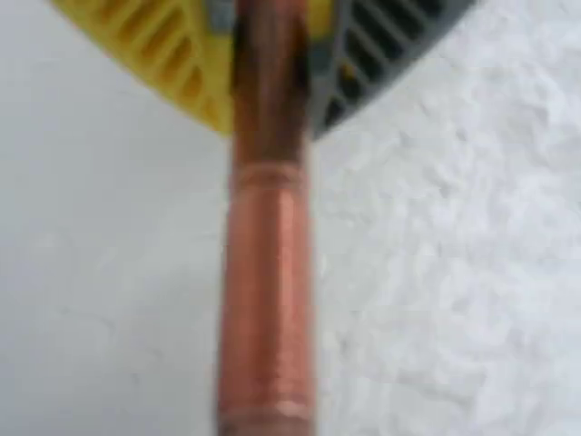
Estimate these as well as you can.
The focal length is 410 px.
Q: So how much further back is point <201, 411> than point <60, 129>, then? [centimeters] Return JSON.
A: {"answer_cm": 2.9}
Q: i need the depth for point <54, 144>
[centimeters] Return JSON.
A: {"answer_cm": 18.8}
Q: Would point <7, 33> be more than 7.2 cm from the camera in this shot? Return JSON.
A: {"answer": true}
Q: What's the distance from my viewpoint to point <329, 252>? [centimeters] Return JSON.
A: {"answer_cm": 19.5}
Q: Please report the distance between the lens and point <182, 125>. [centimeters] Return JSON.
A: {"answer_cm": 18.5}
